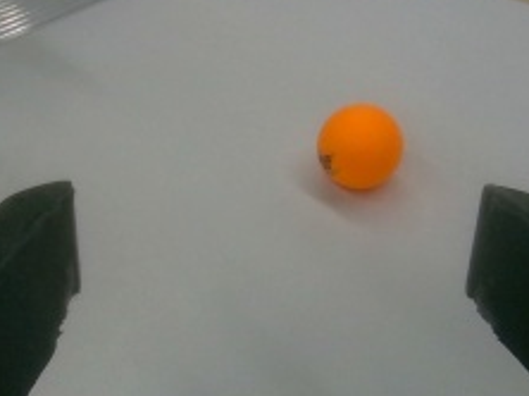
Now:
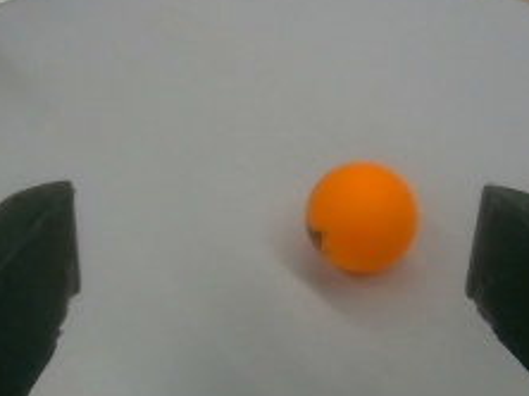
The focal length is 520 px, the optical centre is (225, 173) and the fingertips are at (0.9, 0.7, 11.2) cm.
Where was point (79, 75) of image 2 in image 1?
[125, 70]
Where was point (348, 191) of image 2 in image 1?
[351, 125]
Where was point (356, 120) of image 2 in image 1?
[356, 89]
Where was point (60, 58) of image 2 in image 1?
[108, 58]
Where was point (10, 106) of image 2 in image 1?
[72, 96]
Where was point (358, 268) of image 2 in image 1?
[359, 185]
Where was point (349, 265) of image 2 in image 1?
[351, 183]
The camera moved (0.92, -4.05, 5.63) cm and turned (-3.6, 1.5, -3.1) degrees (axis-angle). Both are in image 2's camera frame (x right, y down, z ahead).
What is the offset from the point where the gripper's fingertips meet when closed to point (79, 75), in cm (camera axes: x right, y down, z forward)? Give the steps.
Same point in image 1: (125, 70)
Lens distortion: small
With the camera's turn undone = (125, 70) rotated by (3.6, -1.5, 3.1) degrees = (116, 29)
Disparity in y = 29 - 75 = -46 px
Pixels from centre = 29 - 173 = -144 px
Depth = (focal length * move down - pixels from centre * move ahead) / disparity = (520 * (-4.05) - (-144) * 5.63) / (-46) = (-2106 - (-810.72)) / (-46) = -1295.28 / (-46) = 28.2 cm
Right of the camera = (x - centre x) * depth / focal length = (79 - 225) * 28.2 / 520 = -7.9 cm
Down from the camera = (y - centre y) * depth / focal length = (75 - 173) * 28.2 / 520 = -5.3 cm
Offset = (right, down, depth) - fingertips = (-7.9, -5.3, 28.2) - (0.9, 0.7, 11.2) = (-8.8, -6.0, 17.0) cm
If I closed now, would that point be between the fingertips? no
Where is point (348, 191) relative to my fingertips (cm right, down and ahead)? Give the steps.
Same point in image 1: (351, 125)
Lens distortion: small
With the camera's turn undone = (351, 125) rotated by (3.6, -1.5, 3.1) degrees = (341, 99)
Disparity in y = 99 - 191 = -92 px
Pixels from centre = 99 - 173 = -74 px
Depth = (focal length * move down - pixels from centre * move ahead) / disparity = (520 * (-4.05) - (-74) * 5.63) / (-92) = (-2106 - (-416.62)) / (-92) = -1689.38 / (-92) = 18.4 cm
Right of the camera = (x - centre x) * depth / focal length = (348 - 225) * 18.4 / 520 = 4.4 cm
Down from the camera = (y - centre y) * depth / focal length = (191 - 173) * 18.4 / 520 = 0.6 cm
Offset = (right, down, depth) - fingertips = (4.4, 0.6, 18.4) - (0.9, 0.7, 11.2) = (3.5, -0.1, 7.2) cm
If I closed now, would that point be between the fingertips? no
